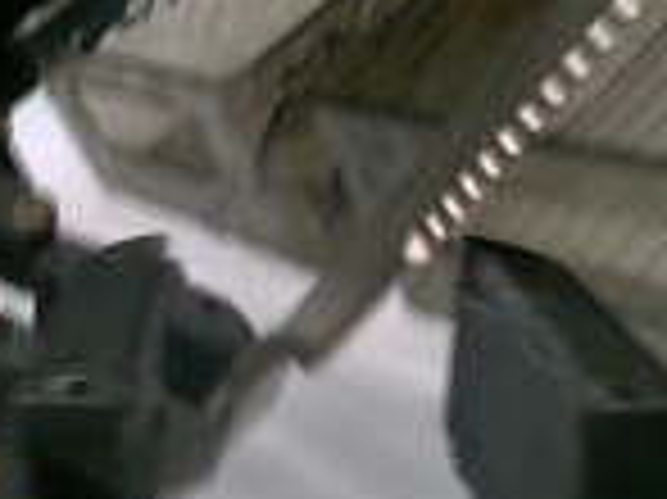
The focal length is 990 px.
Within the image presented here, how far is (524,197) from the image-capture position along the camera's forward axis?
0.715 feet

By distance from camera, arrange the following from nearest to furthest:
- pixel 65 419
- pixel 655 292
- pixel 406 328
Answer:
1. pixel 65 419
2. pixel 655 292
3. pixel 406 328

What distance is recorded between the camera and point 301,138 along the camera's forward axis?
29.6cm

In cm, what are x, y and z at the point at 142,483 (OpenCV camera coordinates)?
(-1.5, 1.8, 7.5)

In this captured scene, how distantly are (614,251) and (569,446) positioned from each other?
14.1cm

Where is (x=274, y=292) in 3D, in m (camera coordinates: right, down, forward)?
(-0.020, 0.014, 0.324)

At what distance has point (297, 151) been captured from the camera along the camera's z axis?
0.974 ft

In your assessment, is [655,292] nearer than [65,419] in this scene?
No

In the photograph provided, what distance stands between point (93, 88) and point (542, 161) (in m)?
0.20

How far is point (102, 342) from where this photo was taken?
8.2 centimetres

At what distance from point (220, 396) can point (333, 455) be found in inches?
4.12

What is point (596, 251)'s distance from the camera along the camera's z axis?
214 mm

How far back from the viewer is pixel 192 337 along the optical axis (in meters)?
0.16

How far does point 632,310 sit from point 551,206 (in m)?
0.03

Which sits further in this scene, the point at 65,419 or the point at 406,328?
the point at 406,328

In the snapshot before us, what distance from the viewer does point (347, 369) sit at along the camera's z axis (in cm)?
28.5

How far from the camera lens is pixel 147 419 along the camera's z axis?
76 mm

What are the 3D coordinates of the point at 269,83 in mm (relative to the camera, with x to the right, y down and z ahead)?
(-19, -47, 281)

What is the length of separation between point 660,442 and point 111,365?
0.04m

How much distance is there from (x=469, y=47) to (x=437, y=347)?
3.93 inches

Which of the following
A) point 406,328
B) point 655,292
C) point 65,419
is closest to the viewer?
point 65,419

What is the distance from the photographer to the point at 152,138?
341 millimetres
